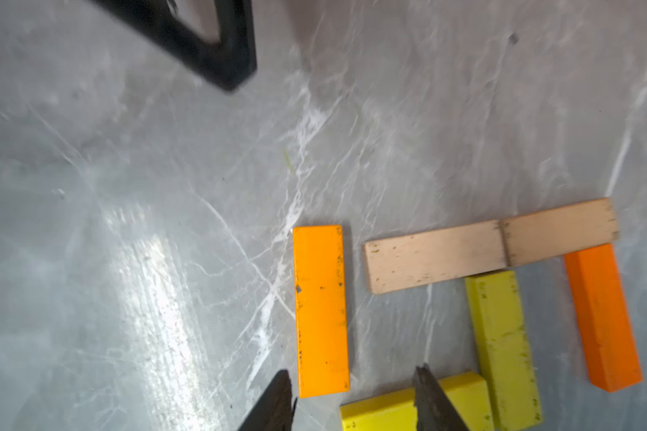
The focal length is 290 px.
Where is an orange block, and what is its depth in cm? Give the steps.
Position in the image: (322, 310)
Endpoints: (295, 312), (346, 310)
Size in the image = sqrt((346 - 295)**2 + (312 - 310)**2) = 51 px
Actual size ~ 2.9 cm
Distance from the camera = focal length * actual size / size in the image = 290 * 2.9 / 51 = 16.5 cm
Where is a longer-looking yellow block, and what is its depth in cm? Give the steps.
Position in the image: (502, 348)
Endpoints: (477, 357), (529, 347)
Size in the image = sqrt((529 - 477)**2 + (357 - 347)**2) = 53 px
Actual size ~ 3.3 cm
Distance from the camera = focal length * actual size / size in the image = 290 * 3.3 / 53 = 18.1 cm
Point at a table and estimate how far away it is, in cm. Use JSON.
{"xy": [132, 238], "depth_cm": 16.2}
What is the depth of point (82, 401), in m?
0.151
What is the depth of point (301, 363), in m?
0.160
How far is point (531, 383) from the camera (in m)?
0.181
